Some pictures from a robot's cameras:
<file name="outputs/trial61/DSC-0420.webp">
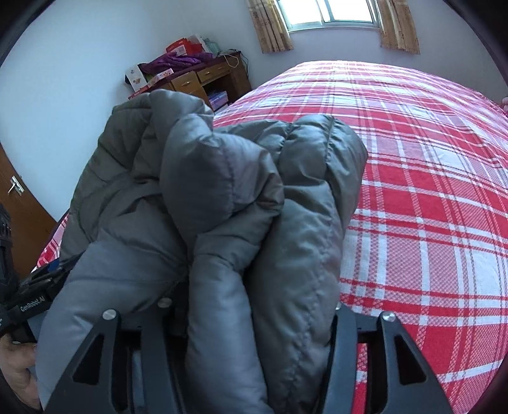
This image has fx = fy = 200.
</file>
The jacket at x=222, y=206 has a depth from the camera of 7.9 centimeters.
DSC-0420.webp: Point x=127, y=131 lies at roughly 13.2 centimeters from the camera.
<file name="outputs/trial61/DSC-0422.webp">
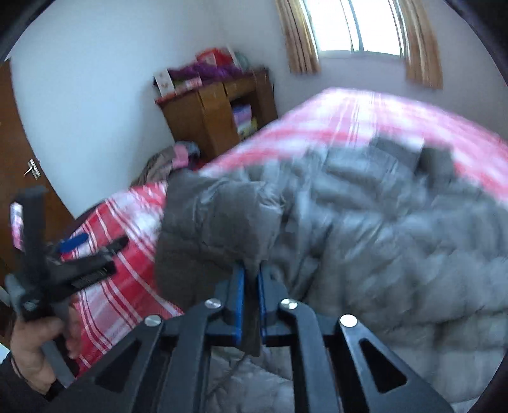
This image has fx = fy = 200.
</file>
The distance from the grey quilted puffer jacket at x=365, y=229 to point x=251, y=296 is 13.7 centimeters.
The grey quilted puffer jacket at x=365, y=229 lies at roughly 17.1 centimeters from the camera.
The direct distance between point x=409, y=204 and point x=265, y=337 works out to 26.0 centimeters.
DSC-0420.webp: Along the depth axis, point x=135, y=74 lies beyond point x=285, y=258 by 101.7 centimeters.
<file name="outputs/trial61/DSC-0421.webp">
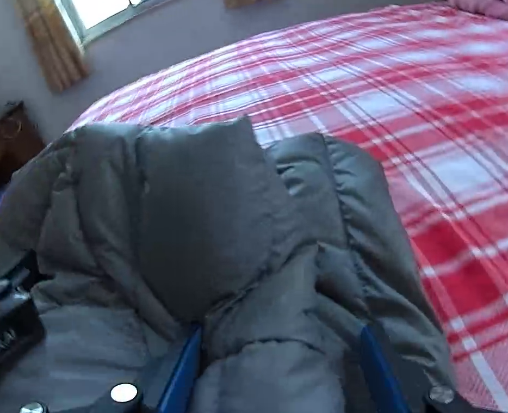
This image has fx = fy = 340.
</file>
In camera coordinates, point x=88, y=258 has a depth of 12.8 centimeters.
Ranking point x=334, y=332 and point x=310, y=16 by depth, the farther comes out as point x=310, y=16.
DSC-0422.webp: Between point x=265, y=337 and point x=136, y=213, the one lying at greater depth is point x=136, y=213.
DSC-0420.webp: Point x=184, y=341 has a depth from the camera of 6.6 centimeters.
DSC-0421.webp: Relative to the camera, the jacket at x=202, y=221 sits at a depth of 11.4 centimeters.
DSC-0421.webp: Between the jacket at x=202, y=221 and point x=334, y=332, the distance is 5.8 centimeters.
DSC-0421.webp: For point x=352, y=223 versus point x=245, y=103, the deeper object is point x=245, y=103.
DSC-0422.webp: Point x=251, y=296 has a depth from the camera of 11.1 centimeters.
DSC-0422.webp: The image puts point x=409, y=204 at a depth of 19.8 centimeters.
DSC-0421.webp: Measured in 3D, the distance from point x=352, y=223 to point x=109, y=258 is 9.5 centimeters.
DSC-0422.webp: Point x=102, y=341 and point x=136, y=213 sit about 25.8 centimeters from each other.
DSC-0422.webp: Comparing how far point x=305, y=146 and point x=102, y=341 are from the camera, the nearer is point x=102, y=341.
